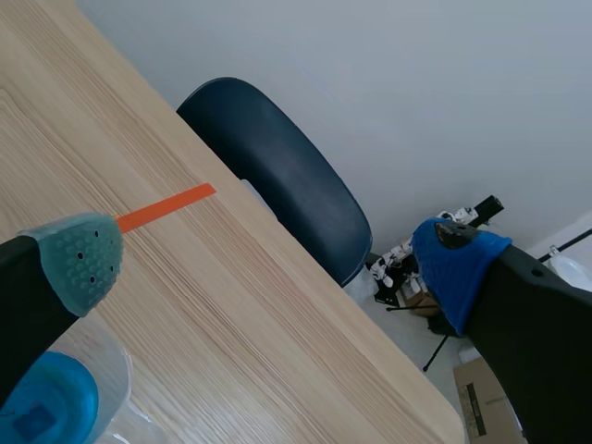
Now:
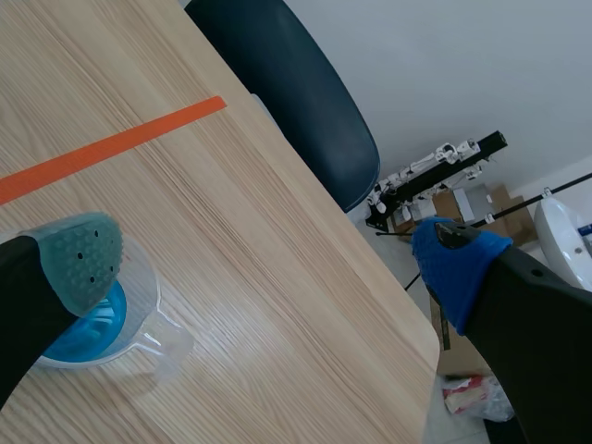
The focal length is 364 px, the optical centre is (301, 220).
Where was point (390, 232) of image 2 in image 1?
[401, 306]
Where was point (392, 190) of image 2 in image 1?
[397, 262]
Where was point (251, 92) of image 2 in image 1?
[240, 178]
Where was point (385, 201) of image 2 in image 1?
[391, 274]
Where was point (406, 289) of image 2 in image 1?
[424, 369]
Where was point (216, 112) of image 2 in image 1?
[205, 198]
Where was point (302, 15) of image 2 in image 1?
[290, 108]
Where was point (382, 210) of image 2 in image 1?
[389, 284]
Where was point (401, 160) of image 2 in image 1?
[402, 232]
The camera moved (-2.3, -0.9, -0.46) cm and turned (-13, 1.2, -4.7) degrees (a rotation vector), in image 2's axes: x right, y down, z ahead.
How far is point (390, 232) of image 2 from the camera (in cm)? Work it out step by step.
In image 1: (401, 306)
Lens distortion: small
Corrected for the turn = (401, 306) rotated by (13, -1.2, 4.7) degrees = (386, 229)
Parallax in x = 386 − 390 = -4 px, too small to triangulate
Depth by eye ≈ 212.1 cm
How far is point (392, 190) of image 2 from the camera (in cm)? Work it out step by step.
In image 1: (397, 262)
Lens distortion: small
Corrected for the turn = (397, 262) rotated by (13, -1.2, 4.7) degrees = (388, 187)
Parallax in x = 388 − 392 = -4 px, too small to triangulate
Depth by eye ≈ 192.5 cm
